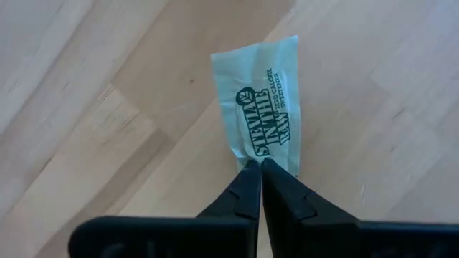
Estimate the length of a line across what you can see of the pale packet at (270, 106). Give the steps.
Real size: about 3.5 cm
Endpoints: (220, 108), (299, 106)
Apparent size = sqrt((299 - 220)^2 + (108 - 106)^2) = 79 px
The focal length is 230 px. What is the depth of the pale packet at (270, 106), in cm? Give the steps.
Distance = focal length * real size / apparent size = 230 * 3.5 / 79 = 10.2 cm
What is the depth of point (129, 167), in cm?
11.3
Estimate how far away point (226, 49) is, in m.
0.10
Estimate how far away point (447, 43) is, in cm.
9.5
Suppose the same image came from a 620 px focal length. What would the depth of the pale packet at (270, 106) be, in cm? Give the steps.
Distance = focal length * real size / apparent size = 620 * 3.5 / 79 = 27.5 cm
